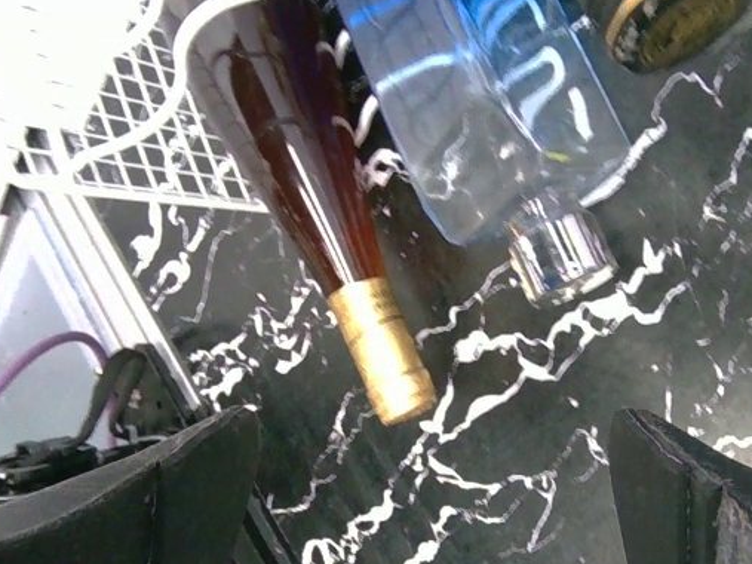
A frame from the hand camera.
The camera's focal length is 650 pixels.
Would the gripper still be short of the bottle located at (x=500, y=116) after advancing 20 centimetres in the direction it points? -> nope
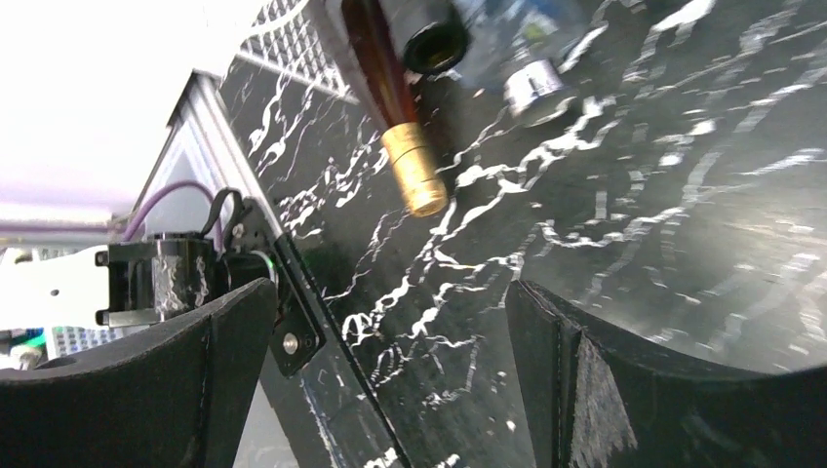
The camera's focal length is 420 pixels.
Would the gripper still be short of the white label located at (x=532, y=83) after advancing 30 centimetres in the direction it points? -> nope
